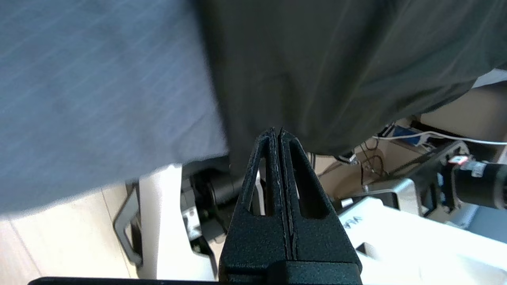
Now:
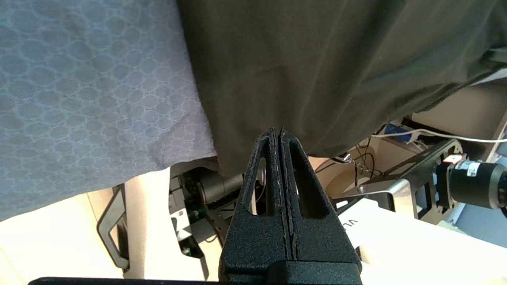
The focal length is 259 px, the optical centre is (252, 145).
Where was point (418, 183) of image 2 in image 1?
[422, 183]
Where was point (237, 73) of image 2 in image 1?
[247, 78]
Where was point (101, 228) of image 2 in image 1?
[117, 225]
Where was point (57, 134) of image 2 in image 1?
[99, 131]
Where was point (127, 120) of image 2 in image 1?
[154, 120]
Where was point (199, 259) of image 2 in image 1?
[208, 257]
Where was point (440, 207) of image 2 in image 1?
[446, 208]
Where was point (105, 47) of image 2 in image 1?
[139, 59]
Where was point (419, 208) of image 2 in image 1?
[424, 208]
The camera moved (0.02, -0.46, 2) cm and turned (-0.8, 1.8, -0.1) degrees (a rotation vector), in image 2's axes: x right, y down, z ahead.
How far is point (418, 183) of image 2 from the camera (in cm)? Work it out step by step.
Match in image 1: (422, 183)
Lens distortion: small
Corrected for the turn = (422, 183) rotated by (0.8, -1.8, 0.1) degrees = (410, 179)
Disparity in x = 410 − 418 = -8 px, too small to triangulate
Estimated depth ≈ 46.0 cm
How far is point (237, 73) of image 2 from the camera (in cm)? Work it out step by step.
Match in image 1: (247, 78)
Lens distortion: small
Corrected for the turn = (247, 78) rotated by (0.8, -1.8, 0.1) degrees = (239, 74)
Disparity in x = 239 − 237 = 2 px, too small to triangulate
Estimated depth ≈ 14.4 cm
